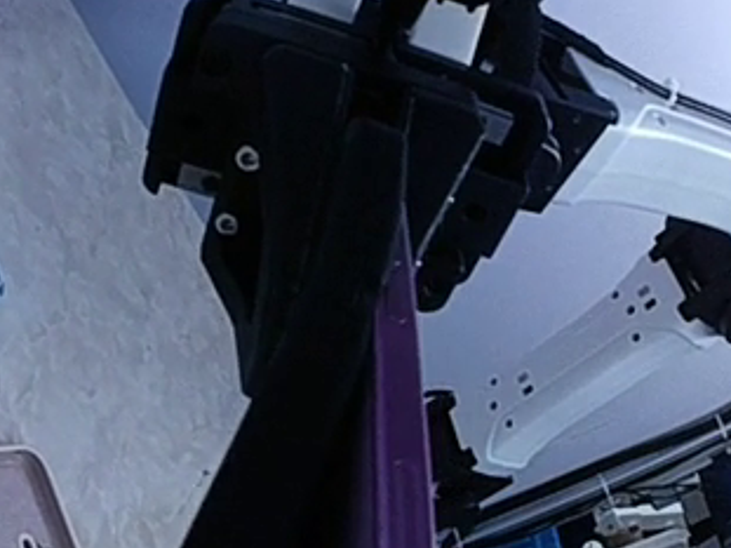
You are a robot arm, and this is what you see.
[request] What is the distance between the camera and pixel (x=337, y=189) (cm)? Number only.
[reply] 14.7
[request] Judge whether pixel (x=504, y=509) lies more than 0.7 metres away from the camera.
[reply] Yes.
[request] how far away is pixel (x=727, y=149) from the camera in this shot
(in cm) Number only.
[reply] 39.3
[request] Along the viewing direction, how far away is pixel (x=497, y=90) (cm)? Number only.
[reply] 21.9
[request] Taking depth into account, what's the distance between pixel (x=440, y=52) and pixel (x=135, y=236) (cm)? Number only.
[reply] 38.8
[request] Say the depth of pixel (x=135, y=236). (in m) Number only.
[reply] 0.560
